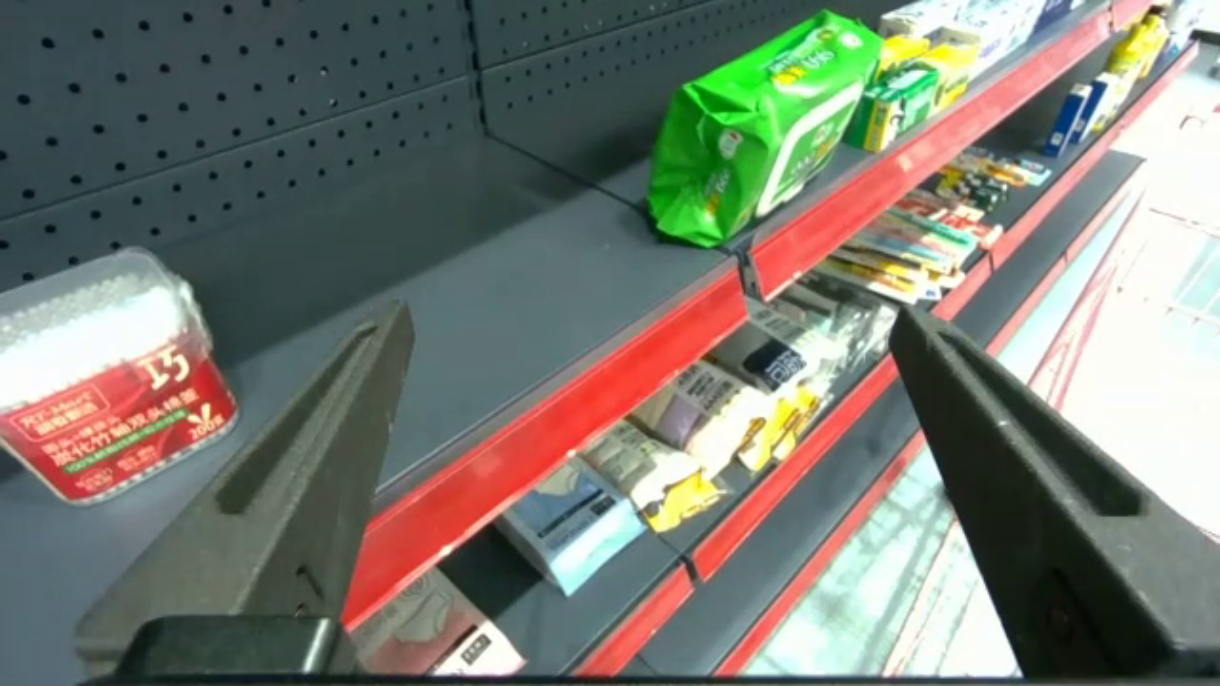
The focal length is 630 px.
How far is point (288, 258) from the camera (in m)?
0.463
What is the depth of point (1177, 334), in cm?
181.1
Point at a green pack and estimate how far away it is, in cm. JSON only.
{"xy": [763, 124], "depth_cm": 37.3}
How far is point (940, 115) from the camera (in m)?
0.602
